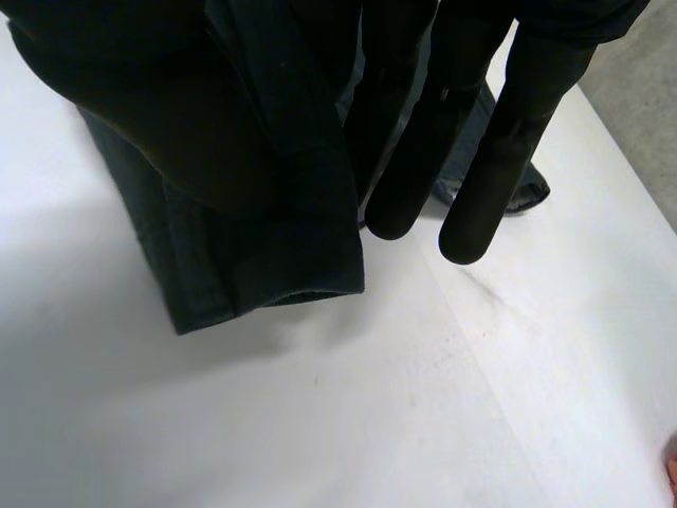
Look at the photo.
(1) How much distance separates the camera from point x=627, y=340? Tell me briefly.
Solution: I'd say 340 mm.
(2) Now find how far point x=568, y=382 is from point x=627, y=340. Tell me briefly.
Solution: Somewhere around 116 mm.
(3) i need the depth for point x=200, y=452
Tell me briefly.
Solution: The depth is 135 mm.
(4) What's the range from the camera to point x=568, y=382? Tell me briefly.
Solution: Depth: 268 mm.
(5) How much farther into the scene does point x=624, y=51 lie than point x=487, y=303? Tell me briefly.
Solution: 332 mm, approximately.
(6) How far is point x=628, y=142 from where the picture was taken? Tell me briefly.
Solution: Somewhere near 605 mm.
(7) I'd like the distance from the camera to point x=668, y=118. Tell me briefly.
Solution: 567 mm, roughly.
